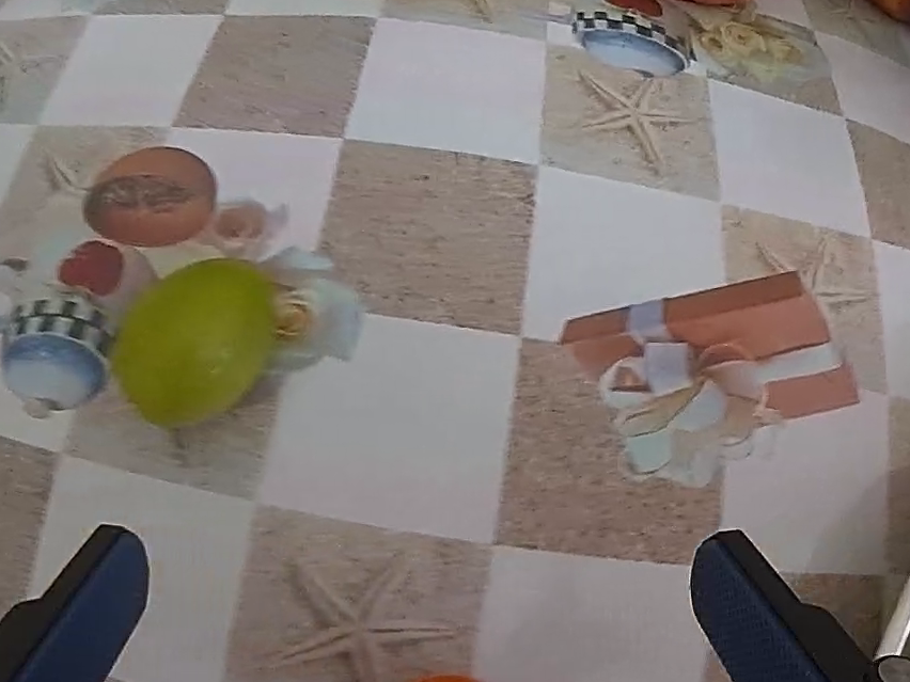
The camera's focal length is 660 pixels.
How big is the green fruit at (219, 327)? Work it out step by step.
Actual size ≈ 4.8 cm
Edge pixels: (123, 392), (273, 292)
Size in pixels = sqrt((273 - 123)^2 + (392 - 292)^2) = 180 px
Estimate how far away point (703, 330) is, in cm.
19.1
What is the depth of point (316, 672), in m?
0.16
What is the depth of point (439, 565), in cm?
16.9
